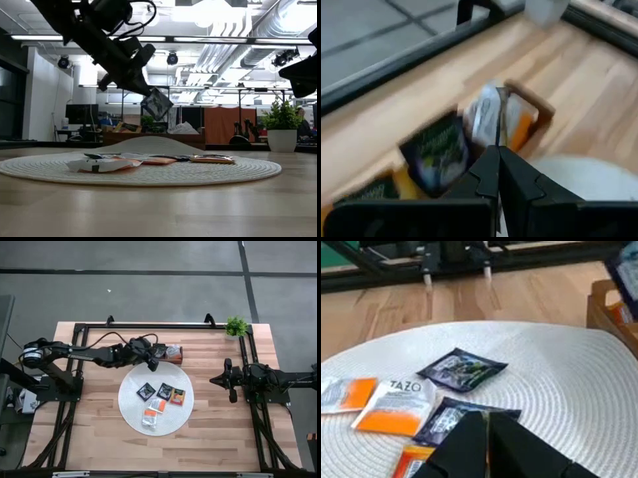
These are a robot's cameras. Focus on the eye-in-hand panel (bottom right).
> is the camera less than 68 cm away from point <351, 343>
Yes
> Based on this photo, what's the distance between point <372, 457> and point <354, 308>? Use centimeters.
37.4 cm
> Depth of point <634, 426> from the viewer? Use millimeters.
330 mm
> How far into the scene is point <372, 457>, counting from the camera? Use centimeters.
32.6 cm
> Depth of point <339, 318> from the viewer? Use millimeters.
610 mm
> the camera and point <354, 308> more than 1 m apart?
No
